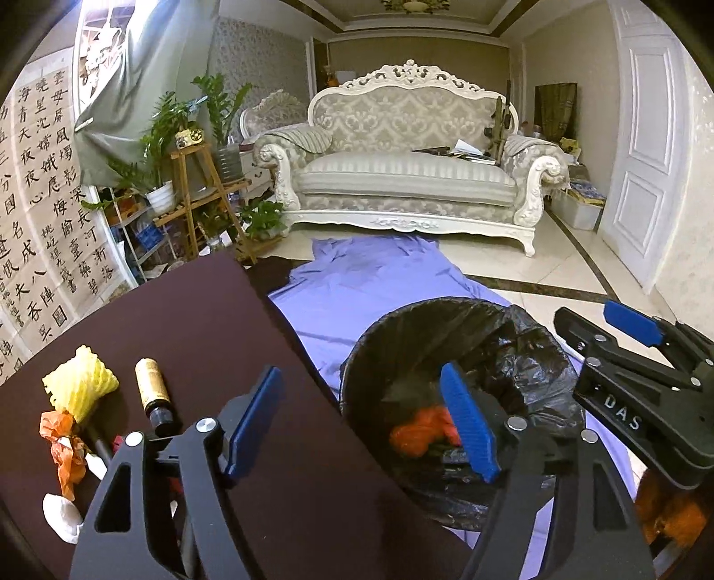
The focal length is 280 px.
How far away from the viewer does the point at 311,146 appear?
5.067 feet

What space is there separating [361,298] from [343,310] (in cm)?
10.7

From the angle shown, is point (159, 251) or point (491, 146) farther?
point (491, 146)

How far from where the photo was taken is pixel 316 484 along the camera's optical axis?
127mm

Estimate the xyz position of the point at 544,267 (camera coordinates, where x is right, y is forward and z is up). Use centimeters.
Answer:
(107.9, 134.3, 19.9)

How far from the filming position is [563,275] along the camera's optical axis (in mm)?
1280

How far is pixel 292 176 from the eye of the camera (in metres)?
1.47

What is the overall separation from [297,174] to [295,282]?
67.2 cm

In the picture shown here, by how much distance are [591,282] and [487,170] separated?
0.93m

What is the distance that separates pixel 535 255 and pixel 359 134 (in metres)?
1.48

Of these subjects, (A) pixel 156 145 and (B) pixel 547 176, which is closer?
(A) pixel 156 145

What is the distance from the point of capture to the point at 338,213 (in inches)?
61.55

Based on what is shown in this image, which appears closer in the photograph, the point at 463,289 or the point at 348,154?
the point at 463,289

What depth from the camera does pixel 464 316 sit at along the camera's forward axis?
13.54 inches

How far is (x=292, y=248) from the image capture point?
1598 mm

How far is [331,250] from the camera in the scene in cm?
153.8

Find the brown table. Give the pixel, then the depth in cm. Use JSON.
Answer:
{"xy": [188, 321], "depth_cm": 23.5}

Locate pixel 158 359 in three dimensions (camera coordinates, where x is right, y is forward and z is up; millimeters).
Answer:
(-186, 197, -54)
